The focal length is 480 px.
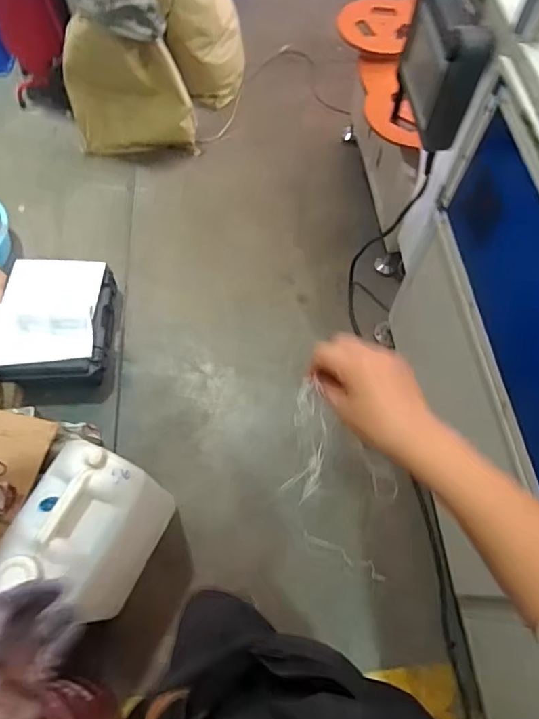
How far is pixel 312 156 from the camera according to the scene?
1952mm

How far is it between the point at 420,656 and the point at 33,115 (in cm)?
237.9

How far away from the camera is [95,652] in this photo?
118.4cm

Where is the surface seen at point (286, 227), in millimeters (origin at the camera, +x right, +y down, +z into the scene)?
(68, -516, 1863)

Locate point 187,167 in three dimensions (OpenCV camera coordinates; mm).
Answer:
(-331, -784, 1955)

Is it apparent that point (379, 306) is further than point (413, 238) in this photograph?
Yes

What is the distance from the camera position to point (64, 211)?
1.850 m

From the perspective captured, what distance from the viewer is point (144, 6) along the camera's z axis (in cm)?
148.8

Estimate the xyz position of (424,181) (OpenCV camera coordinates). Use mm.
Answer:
(355, -410, 1088)

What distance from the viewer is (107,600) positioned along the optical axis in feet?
3.711

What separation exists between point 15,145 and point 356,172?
4.545 ft

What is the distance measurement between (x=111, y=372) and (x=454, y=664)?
1.268m

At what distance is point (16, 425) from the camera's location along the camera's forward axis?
4.231ft

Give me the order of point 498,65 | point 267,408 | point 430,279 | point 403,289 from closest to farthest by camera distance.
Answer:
point 498,65 → point 430,279 → point 403,289 → point 267,408

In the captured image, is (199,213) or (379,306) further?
(199,213)

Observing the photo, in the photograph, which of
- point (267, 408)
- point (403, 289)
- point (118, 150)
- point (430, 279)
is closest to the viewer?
point (430, 279)

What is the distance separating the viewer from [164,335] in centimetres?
165.1

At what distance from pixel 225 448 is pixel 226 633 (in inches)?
33.85

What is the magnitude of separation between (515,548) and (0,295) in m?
1.551

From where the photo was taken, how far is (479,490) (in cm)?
35.2

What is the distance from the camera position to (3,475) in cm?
124.1

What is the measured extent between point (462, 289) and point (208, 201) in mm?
1280
